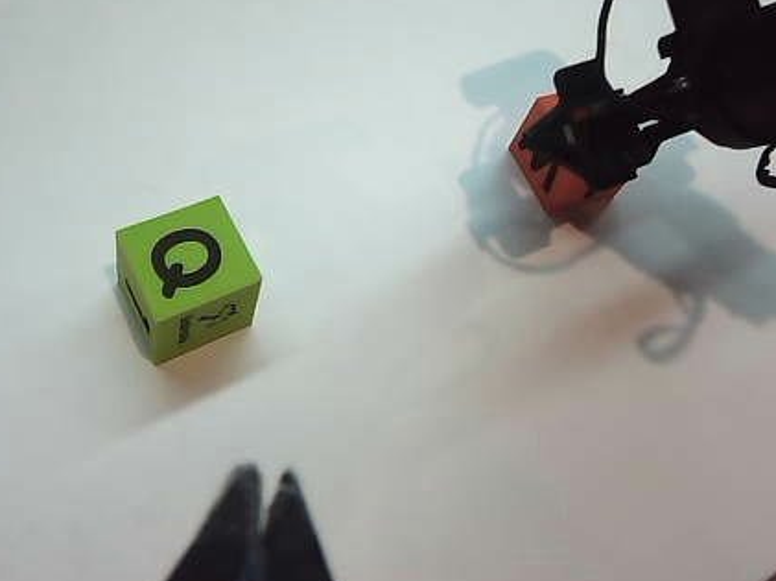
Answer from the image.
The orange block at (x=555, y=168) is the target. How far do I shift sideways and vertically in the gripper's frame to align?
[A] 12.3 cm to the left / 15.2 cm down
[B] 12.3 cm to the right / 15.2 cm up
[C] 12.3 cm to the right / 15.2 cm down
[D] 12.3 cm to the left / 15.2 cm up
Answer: [C]
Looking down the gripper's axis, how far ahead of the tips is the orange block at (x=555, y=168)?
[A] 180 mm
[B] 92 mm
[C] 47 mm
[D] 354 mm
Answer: [D]
